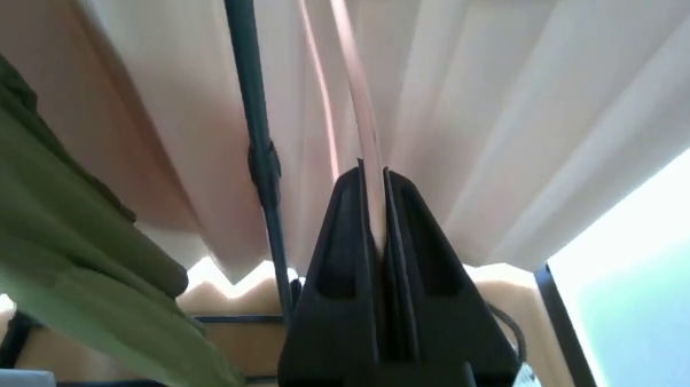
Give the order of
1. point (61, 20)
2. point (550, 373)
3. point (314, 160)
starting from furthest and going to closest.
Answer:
point (550, 373), point (314, 160), point (61, 20)

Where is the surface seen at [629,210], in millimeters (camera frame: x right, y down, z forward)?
(639, 37, 820)

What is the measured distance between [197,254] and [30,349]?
1.463 ft

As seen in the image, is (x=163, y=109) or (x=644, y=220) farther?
(x=644, y=220)

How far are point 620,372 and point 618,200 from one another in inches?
16.23

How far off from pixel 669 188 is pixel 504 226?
13.35 inches

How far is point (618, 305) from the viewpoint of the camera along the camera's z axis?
33.93 inches

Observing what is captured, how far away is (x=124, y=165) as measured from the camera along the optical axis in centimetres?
65.4

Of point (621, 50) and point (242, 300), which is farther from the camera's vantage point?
point (242, 300)

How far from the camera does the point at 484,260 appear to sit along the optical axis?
1141 mm

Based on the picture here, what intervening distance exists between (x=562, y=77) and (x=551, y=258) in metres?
0.70

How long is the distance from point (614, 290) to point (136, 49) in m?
1.07

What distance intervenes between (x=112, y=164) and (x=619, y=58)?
0.82 meters

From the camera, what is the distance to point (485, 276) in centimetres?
114.0

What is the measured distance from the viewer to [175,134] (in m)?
0.55

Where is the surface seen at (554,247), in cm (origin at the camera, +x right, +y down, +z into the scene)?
(59.3, 15.5, 104.1)

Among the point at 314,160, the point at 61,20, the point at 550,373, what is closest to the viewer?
the point at 61,20

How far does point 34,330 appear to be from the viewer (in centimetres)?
93.2

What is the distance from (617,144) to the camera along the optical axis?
666mm

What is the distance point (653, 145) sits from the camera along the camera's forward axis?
2.154 ft

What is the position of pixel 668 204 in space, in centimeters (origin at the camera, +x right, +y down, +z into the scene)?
(64.8, 2.2, 73.0)

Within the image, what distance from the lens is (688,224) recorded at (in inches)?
27.33

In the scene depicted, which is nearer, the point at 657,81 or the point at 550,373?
the point at 657,81
